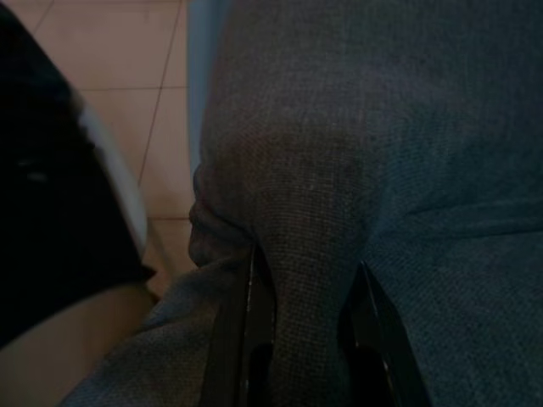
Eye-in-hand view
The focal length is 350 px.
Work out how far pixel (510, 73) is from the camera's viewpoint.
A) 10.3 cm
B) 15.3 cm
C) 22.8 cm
A
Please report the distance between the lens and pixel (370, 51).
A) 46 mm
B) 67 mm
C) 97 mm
C
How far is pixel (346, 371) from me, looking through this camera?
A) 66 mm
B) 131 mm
A
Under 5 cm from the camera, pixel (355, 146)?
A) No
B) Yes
A
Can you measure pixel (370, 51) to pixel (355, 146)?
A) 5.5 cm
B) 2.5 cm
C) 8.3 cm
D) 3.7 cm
D
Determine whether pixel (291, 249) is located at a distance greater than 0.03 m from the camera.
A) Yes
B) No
A
